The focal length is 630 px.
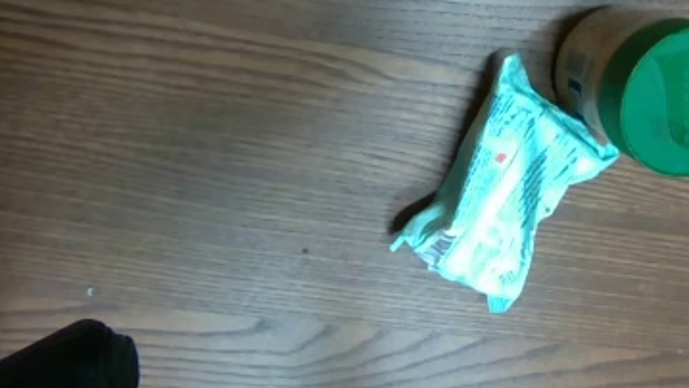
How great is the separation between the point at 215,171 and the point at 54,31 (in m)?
0.10

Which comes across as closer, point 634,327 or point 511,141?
point 511,141

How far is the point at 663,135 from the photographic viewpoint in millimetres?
245

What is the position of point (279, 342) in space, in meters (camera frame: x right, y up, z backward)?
(-0.036, -0.086, -0.380)

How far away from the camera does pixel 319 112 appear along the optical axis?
0.33 m

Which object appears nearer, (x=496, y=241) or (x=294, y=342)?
(x=496, y=241)

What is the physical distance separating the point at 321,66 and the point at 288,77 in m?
0.02

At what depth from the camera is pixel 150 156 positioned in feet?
1.10

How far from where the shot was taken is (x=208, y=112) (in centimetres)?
32.8

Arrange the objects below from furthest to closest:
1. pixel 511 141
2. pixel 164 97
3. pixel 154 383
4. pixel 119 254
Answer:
pixel 154 383, pixel 119 254, pixel 164 97, pixel 511 141

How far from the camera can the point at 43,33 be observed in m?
0.31

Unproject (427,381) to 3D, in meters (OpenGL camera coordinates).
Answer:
(0.052, -0.115, -0.392)

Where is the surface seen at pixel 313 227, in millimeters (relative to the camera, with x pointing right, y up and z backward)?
(-16, -18, -352)

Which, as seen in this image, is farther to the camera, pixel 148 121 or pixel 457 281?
pixel 457 281

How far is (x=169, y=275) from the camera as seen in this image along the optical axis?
14.28 inches

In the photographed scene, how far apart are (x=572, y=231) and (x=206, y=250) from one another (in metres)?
0.21

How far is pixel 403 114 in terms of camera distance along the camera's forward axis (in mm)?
328

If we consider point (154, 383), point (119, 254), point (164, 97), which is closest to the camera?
point (164, 97)

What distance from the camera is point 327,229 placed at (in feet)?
1.16

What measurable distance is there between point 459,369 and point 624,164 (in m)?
0.16

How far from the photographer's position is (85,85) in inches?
12.70

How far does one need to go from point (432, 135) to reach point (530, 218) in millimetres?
68

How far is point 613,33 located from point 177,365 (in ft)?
0.98
